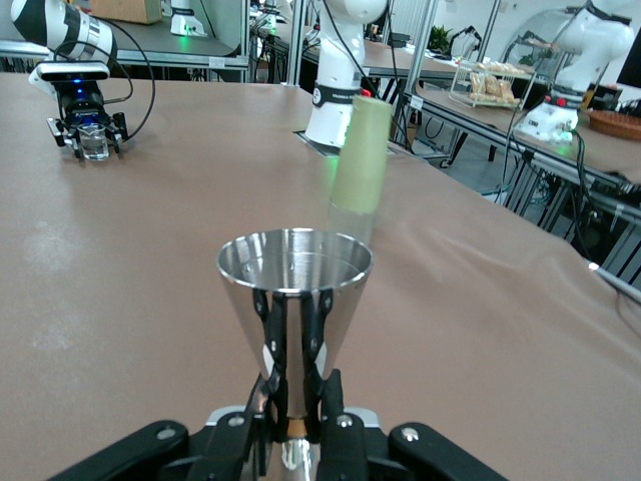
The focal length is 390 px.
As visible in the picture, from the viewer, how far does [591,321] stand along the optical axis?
547mm

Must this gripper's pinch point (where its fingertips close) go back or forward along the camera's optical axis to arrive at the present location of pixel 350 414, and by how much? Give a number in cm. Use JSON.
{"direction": "back", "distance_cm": 4.4}

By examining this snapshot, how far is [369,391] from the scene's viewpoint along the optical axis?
1.320 feet

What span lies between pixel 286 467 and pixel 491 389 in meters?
0.368

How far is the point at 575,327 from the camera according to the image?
1.746ft

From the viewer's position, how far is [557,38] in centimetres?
136.3

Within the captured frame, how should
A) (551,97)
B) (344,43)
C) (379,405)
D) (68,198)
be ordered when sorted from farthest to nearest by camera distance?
(551,97)
(344,43)
(68,198)
(379,405)

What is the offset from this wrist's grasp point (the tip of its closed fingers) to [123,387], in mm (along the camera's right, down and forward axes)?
(-182, 74, 204)

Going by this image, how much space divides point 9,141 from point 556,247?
111.5 cm

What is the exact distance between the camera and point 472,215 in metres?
0.791

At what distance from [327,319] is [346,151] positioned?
449mm

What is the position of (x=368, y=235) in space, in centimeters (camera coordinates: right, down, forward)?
(6.8, -1.4, 60.2)

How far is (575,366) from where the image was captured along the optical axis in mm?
471

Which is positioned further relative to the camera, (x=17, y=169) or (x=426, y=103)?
(x=426, y=103)

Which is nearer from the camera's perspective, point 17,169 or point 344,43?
point 17,169

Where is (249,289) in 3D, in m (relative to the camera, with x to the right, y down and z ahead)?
(-0.019, 0.011, 0.098)

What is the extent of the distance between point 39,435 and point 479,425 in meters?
0.398

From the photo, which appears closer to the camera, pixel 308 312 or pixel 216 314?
pixel 308 312

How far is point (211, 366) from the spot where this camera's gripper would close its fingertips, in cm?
26.9

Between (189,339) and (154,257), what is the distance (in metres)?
0.169

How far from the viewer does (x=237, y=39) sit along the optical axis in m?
2.155

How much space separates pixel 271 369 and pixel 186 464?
1.27 inches

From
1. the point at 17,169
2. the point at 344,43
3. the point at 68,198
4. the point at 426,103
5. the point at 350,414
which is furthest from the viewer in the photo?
the point at 426,103

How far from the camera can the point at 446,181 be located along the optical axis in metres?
0.938

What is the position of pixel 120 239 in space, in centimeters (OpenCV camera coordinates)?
(-29.8, -0.7, 56.6)

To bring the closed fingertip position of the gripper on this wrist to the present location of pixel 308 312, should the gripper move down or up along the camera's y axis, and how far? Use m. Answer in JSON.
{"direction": "up", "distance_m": 0.045}

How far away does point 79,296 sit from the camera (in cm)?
46.0
